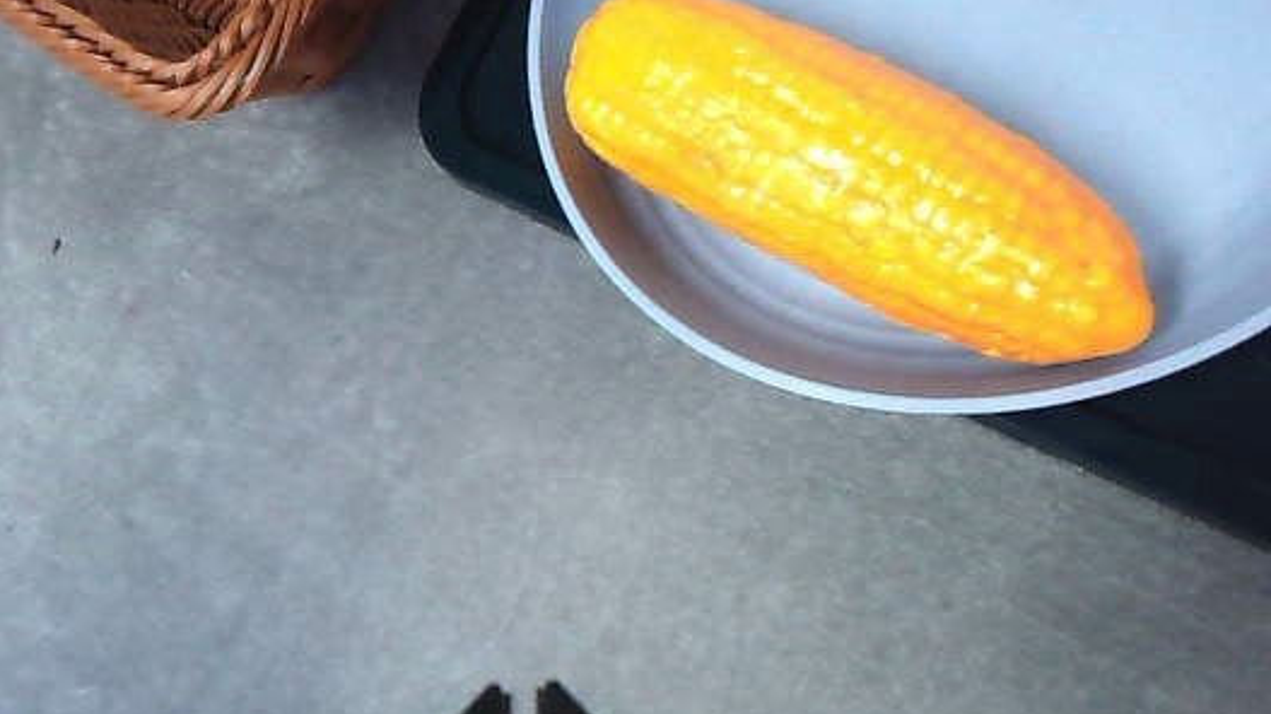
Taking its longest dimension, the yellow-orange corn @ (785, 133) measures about 0.133 m.
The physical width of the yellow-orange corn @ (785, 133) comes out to 0.044 m.
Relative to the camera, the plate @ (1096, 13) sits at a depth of 0.247 m.
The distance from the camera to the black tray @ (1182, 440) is 0.226 m.
